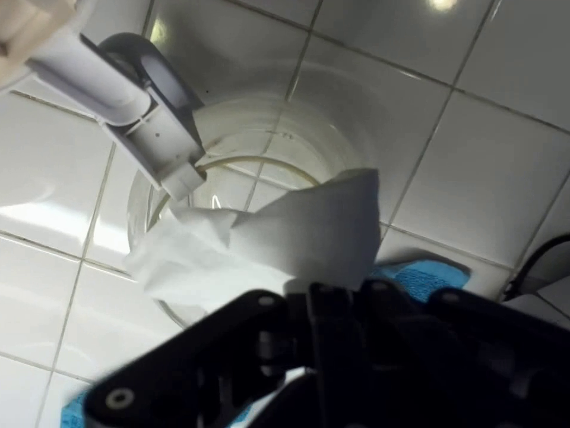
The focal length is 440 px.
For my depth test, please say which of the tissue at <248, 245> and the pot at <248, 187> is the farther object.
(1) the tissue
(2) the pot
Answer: (2)
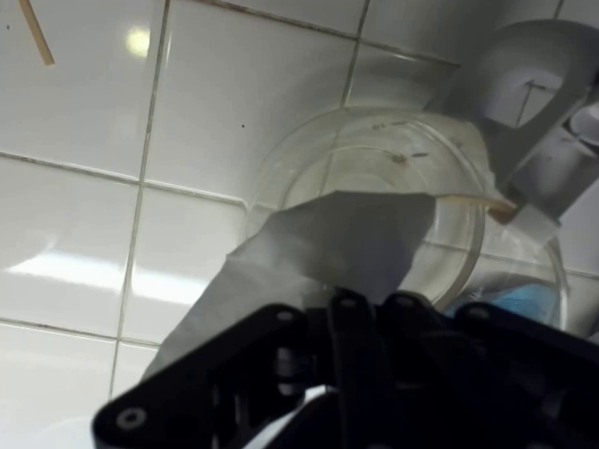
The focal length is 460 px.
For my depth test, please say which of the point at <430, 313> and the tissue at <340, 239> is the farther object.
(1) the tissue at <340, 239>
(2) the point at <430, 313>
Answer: (1)
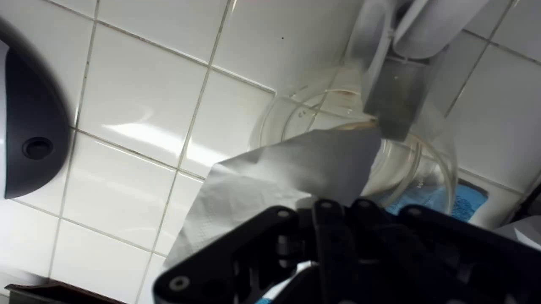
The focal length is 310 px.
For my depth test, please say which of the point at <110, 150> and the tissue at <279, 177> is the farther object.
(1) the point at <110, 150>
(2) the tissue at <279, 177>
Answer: (1)
